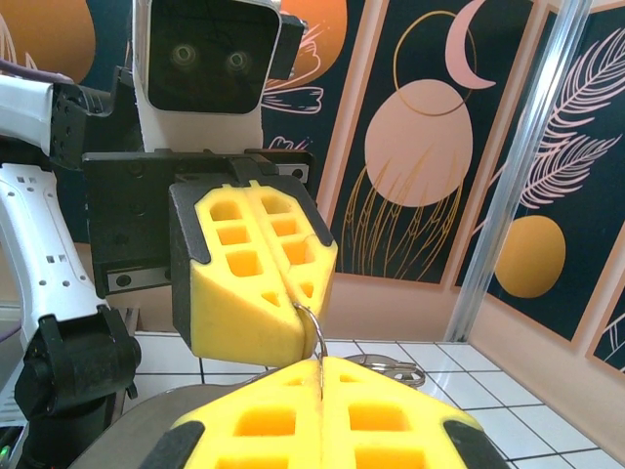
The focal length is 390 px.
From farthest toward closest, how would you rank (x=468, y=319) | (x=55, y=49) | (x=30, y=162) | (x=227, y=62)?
(x=468, y=319)
(x=55, y=49)
(x=30, y=162)
(x=227, y=62)

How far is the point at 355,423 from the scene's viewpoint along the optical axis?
72 mm

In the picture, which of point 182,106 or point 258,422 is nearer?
point 258,422

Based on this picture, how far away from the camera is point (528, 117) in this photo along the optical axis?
820mm

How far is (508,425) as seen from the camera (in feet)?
1.99

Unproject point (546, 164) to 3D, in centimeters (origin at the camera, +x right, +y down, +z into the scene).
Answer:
(49.1, -15.5, 80.1)

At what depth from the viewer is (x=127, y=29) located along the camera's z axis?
0.55 m

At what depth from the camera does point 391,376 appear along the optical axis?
664mm

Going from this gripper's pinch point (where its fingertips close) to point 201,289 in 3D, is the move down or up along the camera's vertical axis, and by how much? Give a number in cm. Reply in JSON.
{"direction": "up", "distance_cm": 2.0}

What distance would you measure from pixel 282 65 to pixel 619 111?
78.9cm

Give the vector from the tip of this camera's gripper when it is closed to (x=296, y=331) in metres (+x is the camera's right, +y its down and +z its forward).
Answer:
(-0.006, -0.009, 0.014)

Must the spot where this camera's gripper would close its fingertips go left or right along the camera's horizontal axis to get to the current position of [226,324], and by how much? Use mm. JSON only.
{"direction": "left", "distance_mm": 28}

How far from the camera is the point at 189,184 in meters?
0.14

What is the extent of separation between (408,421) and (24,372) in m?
0.38

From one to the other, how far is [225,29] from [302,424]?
11.7 cm

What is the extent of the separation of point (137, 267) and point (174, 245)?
43mm

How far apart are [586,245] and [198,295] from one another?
0.81 m

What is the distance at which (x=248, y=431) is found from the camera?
71 mm

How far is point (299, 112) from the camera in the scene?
26.46 inches

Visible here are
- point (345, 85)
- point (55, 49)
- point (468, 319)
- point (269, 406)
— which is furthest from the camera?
point (468, 319)

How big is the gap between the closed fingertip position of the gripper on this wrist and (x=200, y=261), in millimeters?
48

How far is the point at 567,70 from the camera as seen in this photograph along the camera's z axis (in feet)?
2.56

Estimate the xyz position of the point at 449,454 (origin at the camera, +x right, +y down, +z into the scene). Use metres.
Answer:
(0.020, 0.031, 0.054)

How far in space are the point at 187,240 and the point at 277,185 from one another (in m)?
0.05

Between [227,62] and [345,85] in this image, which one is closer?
[227,62]

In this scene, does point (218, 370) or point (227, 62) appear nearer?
point (227, 62)

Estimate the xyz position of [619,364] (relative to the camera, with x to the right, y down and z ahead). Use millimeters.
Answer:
(511, 210, 635)
